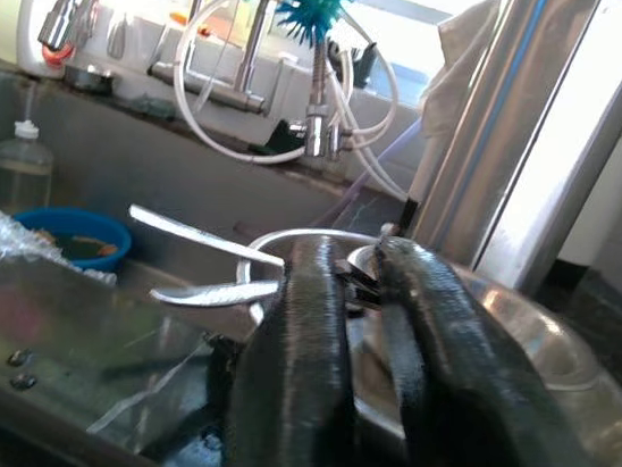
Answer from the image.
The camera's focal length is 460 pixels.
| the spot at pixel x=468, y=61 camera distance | 446 millimetres |
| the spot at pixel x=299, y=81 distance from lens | 622 millimetres |
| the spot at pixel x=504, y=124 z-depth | 313 millimetres |
